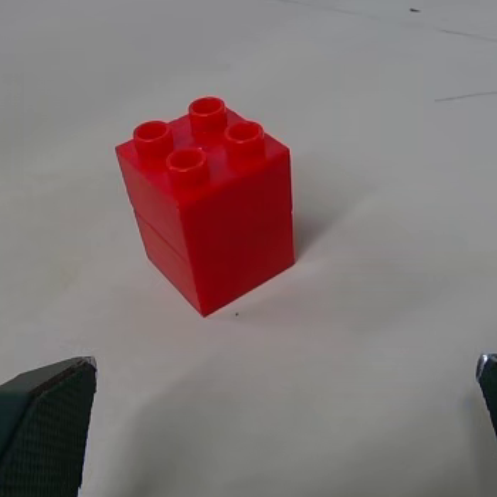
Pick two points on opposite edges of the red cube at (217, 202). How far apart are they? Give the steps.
Actual size ≈ 4.5 cm
Endpoints: (180, 118), (255, 286)
Size in the image = √((255 - 180)² + (286 - 118)²) = 184 px
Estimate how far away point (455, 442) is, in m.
0.108
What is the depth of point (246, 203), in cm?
12.7
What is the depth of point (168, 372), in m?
0.130
